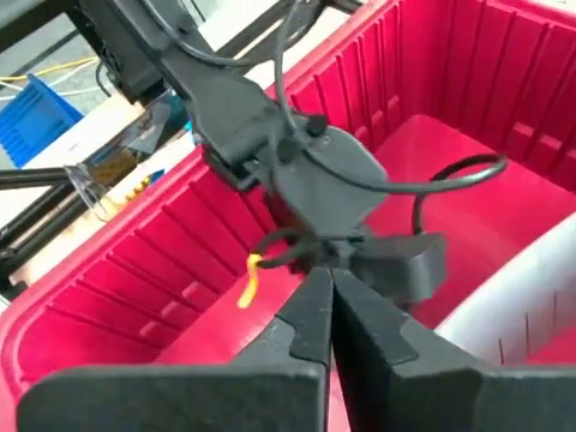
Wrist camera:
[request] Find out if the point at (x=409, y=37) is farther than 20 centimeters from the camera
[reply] yes
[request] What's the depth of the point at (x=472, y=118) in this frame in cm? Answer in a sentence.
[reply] I'd say 43.7 centimeters.
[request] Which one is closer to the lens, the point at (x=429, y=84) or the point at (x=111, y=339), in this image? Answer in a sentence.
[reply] The nearer one is the point at (x=111, y=339).
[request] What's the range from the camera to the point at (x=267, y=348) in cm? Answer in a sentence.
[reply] The camera is 6.3 centimeters from the point at (x=267, y=348).
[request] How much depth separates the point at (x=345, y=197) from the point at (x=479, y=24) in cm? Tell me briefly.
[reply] About 12.2 centimeters.
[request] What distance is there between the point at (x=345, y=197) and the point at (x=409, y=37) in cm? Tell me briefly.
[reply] 24.2 centimeters
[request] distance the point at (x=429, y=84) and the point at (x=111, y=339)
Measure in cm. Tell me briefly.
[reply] Best guess: 41.9 centimeters.
